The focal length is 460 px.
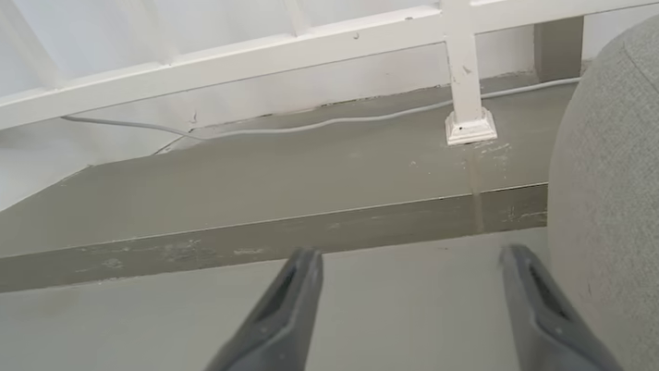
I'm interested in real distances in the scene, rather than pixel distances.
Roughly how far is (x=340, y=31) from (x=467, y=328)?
15.62 inches

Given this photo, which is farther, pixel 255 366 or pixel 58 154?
pixel 58 154

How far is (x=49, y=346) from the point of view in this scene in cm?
67.2

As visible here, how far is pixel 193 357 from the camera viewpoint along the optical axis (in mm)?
569

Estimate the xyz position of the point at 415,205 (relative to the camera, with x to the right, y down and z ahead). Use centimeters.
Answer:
(11.1, 2.7, 57.2)

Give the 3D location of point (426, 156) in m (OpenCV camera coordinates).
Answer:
(0.138, -0.040, 0.637)

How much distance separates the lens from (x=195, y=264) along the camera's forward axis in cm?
69.7

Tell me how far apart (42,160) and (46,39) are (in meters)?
0.217

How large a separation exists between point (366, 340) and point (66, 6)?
77.7 centimetres

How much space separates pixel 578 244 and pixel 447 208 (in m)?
0.306

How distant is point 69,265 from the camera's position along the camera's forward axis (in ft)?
2.451

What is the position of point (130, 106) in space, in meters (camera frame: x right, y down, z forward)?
(-0.356, -0.139, 0.886)

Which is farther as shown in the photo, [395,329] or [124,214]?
[124,214]

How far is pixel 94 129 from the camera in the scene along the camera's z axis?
92.5cm

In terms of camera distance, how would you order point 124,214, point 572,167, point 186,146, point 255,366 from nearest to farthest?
1. point 255,366
2. point 572,167
3. point 124,214
4. point 186,146

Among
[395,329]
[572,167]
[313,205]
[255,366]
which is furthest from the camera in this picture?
[313,205]

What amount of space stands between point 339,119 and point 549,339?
722mm

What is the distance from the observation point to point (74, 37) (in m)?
0.883

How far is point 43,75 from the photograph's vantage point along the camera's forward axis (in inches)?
28.40

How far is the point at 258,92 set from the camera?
91.7cm

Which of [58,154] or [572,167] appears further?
[58,154]

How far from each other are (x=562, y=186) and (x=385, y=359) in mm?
279

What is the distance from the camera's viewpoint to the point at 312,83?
0.884 m
